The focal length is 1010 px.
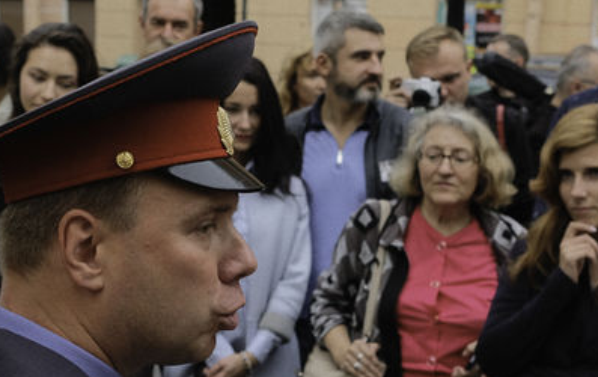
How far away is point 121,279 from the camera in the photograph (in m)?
1.26

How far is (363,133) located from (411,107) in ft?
1.84

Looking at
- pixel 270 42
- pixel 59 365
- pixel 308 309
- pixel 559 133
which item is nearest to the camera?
pixel 59 365

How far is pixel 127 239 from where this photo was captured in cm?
125

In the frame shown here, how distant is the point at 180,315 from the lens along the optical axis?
4.23ft

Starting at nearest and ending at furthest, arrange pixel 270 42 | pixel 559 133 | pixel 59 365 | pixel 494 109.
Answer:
1. pixel 59 365
2. pixel 559 133
3. pixel 494 109
4. pixel 270 42

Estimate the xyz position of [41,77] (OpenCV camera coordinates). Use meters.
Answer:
(-0.89, -0.38, 3.48)

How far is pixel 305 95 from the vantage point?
237 inches

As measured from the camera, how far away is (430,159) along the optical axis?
3413 mm

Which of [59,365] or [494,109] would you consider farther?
[494,109]

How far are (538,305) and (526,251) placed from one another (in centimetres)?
29

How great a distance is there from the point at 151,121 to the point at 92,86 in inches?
3.7

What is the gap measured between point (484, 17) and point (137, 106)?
16.5 m

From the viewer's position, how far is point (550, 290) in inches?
112

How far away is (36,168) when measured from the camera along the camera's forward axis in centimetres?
128

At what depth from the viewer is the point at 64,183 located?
126 cm

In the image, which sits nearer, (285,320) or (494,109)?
(285,320)

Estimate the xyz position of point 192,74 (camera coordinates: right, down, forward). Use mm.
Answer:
(-136, -143, 1282)

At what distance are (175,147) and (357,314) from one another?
7.36ft

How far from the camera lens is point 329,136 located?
166 inches

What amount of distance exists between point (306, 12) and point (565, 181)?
1720 centimetres

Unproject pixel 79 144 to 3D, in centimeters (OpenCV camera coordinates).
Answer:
(-28, -6, 126)

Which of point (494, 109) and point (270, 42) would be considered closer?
point (494, 109)
